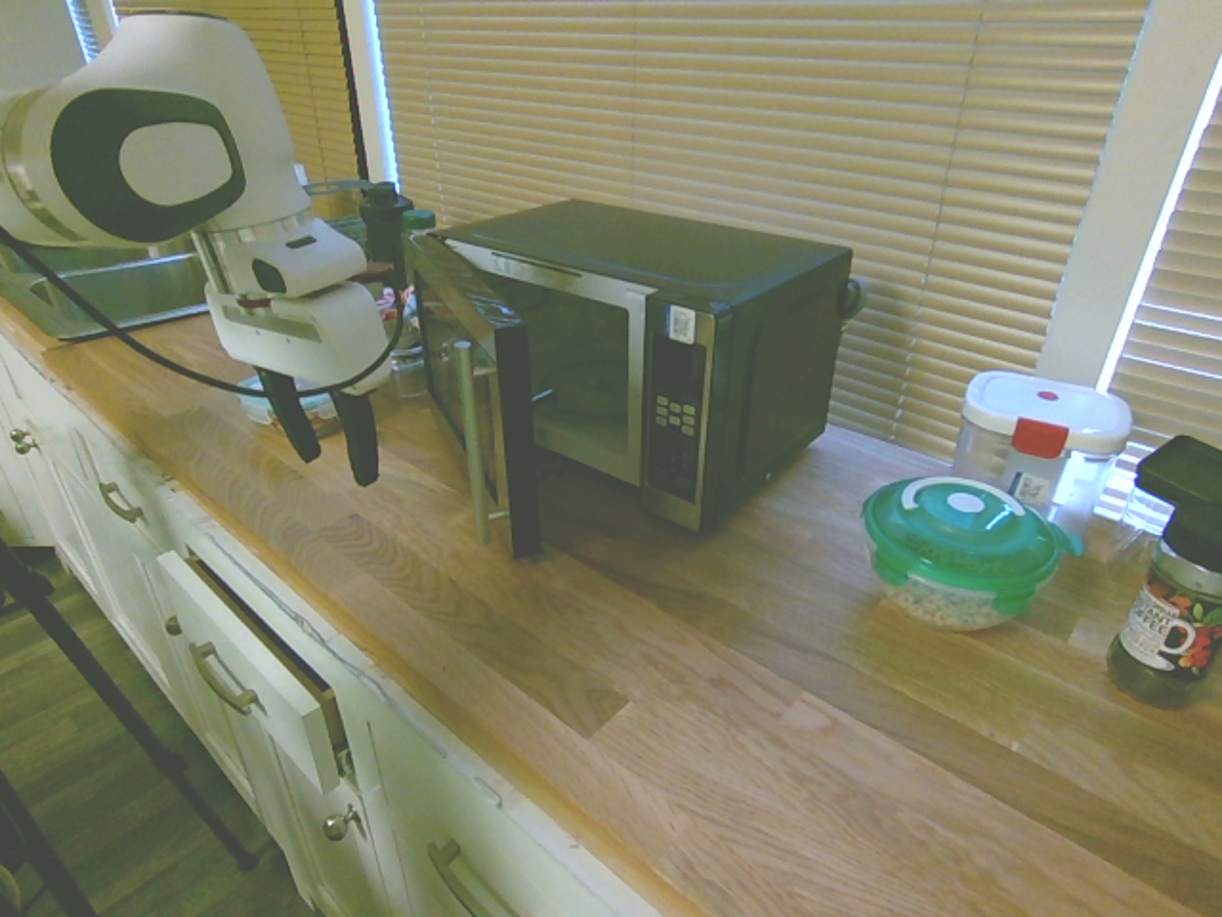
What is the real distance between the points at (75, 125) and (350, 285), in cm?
17.7
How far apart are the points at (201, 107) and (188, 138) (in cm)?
2.4
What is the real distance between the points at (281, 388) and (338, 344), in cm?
15.1
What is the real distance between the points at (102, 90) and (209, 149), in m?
0.058
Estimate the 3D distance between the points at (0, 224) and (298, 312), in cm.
17.8
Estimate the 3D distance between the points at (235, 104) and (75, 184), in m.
0.121
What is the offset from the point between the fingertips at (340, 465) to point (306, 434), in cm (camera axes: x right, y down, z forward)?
-3.5, -2.7, 1.2
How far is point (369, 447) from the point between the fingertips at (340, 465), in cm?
5.9
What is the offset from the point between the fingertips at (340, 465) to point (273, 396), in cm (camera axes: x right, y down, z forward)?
-5.5, -6.0, -1.0
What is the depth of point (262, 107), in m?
0.507
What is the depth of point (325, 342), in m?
0.544
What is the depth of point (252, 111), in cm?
50.1
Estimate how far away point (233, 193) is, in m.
0.486
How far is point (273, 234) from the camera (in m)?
0.530
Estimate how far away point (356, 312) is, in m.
0.536
